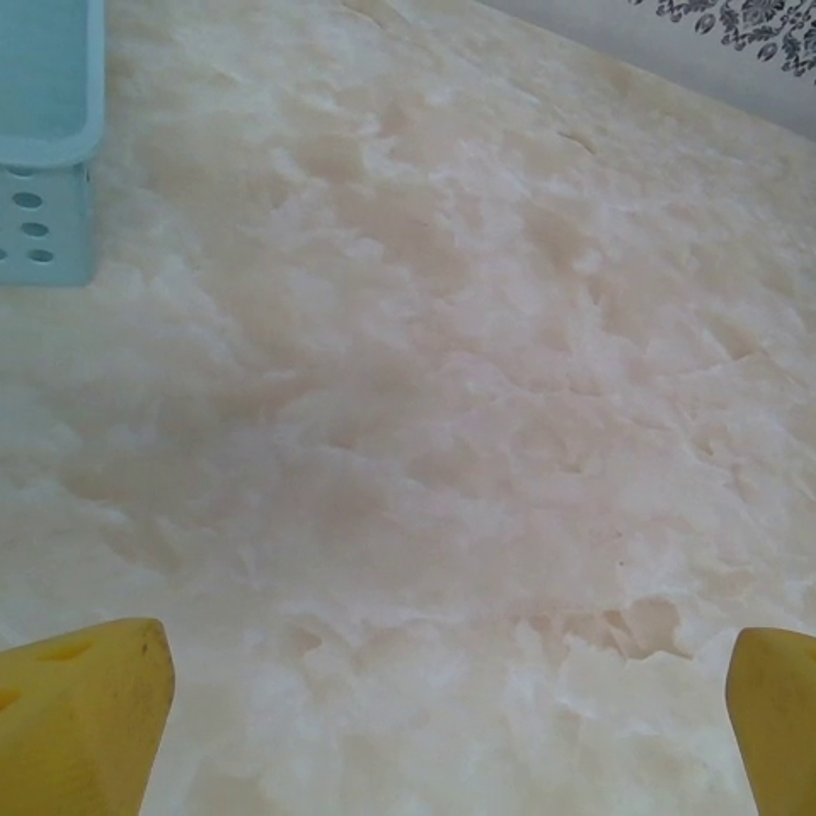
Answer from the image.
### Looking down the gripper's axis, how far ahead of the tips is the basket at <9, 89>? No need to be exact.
~25 centimeters.

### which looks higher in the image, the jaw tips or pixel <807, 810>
The jaw tips.

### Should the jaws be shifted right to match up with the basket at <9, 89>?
Nope.

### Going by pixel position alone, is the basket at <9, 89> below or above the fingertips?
Above.

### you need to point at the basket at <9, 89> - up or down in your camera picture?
Up.

